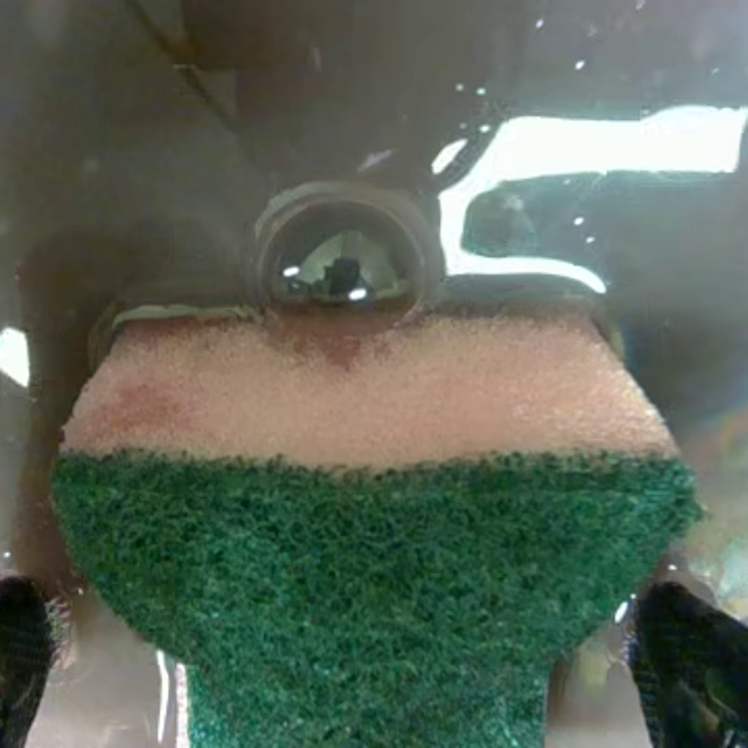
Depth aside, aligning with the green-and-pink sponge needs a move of 0.3 centimeters to the right and 3.4 centimeters up.
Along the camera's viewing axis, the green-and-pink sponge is 6.3 centimeters out.
